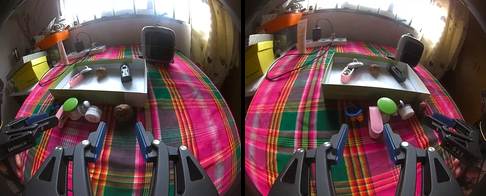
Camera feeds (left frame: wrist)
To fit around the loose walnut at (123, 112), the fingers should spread 0.030 m.
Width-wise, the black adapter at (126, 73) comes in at 0.023 m.
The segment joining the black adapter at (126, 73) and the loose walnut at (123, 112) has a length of 0.112 m.
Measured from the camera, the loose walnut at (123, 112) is 0.139 m away.
